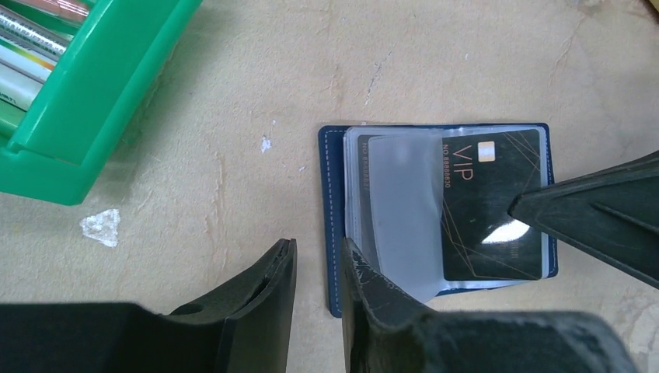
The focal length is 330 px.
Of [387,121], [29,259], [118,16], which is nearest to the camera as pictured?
[118,16]

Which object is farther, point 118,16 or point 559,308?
point 559,308

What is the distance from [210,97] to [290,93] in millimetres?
40

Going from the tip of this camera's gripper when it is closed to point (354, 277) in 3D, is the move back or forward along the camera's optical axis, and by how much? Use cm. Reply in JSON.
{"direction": "back", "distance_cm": 5.2}

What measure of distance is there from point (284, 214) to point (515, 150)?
0.140m

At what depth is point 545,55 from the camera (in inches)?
9.00

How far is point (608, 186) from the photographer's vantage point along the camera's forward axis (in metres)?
0.163

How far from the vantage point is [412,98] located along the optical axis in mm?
199

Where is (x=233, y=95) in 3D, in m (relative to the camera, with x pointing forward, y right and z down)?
(0.170, -0.052, -0.048)

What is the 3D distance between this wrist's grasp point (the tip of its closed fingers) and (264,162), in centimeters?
5.5

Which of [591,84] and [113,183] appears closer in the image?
[113,183]

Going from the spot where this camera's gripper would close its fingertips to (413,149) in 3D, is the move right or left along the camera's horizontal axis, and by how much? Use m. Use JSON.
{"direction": "right", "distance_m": 0.051}

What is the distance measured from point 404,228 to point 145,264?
0.436 ft

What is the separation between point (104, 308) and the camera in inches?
1.29

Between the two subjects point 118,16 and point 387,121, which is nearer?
point 118,16

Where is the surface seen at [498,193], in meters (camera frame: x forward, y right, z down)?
(0.192, 0.095, 0.002)

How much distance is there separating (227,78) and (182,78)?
0.021 meters

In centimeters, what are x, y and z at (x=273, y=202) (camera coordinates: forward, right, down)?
(17.5, -3.2, 0.7)

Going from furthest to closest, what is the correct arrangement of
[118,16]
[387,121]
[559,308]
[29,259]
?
[559,308], [387,121], [29,259], [118,16]

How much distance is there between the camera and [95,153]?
12.4 cm

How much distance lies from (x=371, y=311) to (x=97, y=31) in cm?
13.0

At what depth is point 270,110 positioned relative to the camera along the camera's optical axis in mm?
175

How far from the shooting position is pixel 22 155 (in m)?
0.106

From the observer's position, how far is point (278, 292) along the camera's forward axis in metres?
0.097

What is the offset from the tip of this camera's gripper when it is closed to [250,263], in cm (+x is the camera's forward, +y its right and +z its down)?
(2.4, -3.6, 1.3)

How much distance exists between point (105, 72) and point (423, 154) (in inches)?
5.91

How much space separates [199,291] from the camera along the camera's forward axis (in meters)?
0.165
